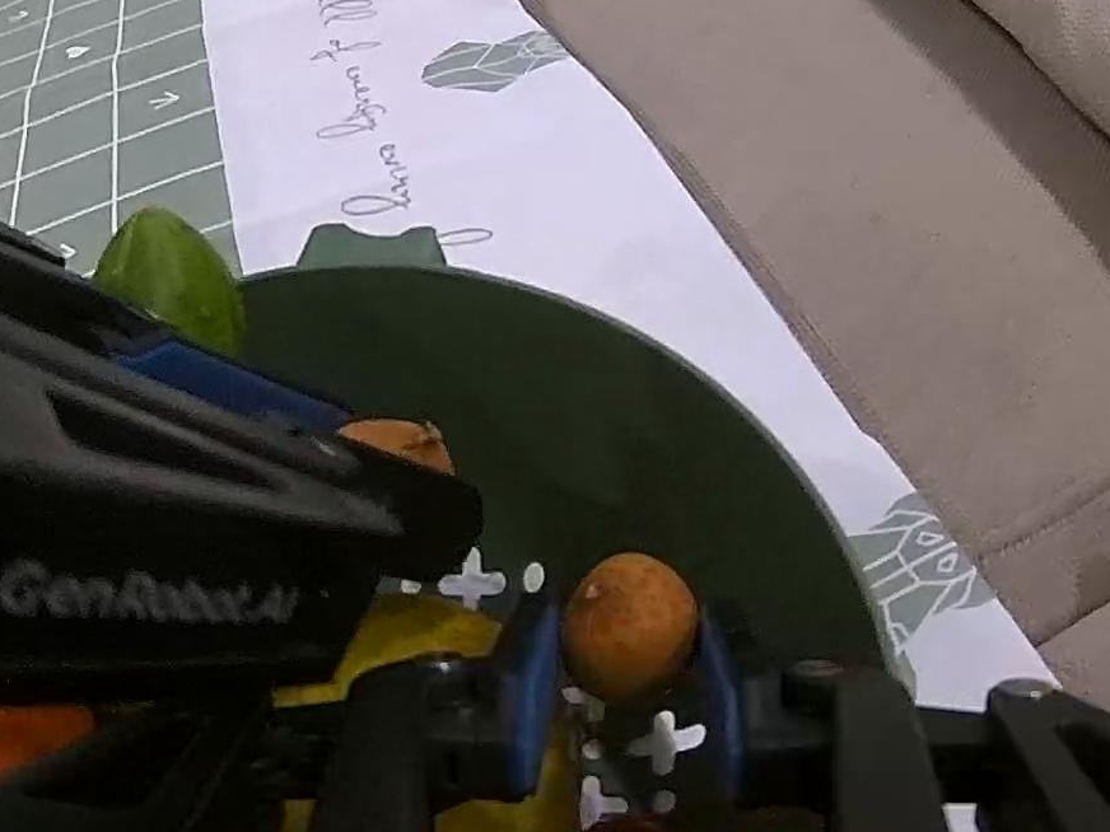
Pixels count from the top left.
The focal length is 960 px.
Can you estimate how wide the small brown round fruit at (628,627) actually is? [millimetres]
22
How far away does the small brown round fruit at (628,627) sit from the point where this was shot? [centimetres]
13.7
